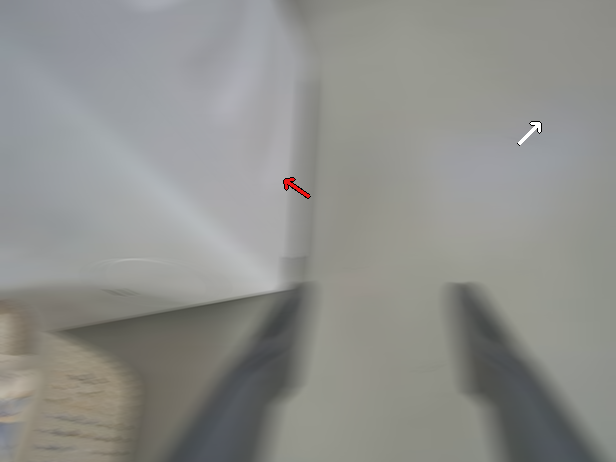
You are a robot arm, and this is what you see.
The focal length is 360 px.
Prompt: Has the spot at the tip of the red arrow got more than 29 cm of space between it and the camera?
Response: Yes

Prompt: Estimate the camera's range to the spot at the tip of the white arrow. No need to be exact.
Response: Approximately 35 cm.

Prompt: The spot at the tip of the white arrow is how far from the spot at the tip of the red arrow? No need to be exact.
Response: Somewhere around 28 cm.

